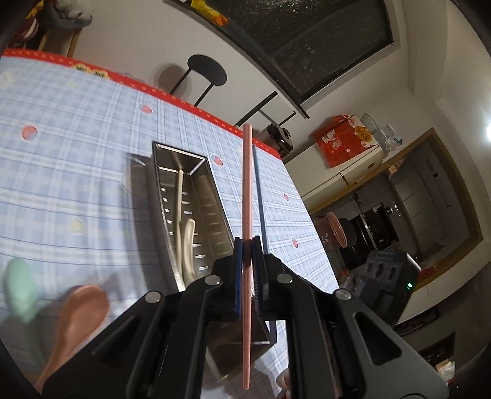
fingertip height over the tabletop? 0.111 m
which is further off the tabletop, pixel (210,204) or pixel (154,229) Pixel (210,204)
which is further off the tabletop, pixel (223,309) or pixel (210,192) Pixel (223,309)
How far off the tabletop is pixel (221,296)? 0.130 m
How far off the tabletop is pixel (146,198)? 0.000 m
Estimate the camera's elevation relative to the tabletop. 0.194 m
